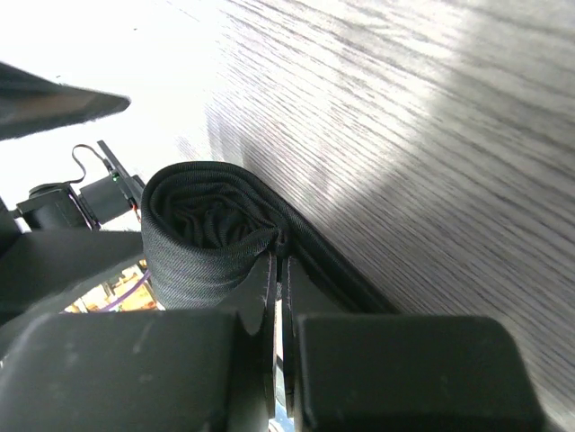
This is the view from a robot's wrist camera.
far object the coil near (205, 228) vs the surface at (509, 296): The coil near (205, 228).
far object the surface at (446, 150) vs the surface at (380, 317): The surface at (446, 150).
far object the surface at (211, 101) vs the surface at (105, 237): The surface at (105, 237).
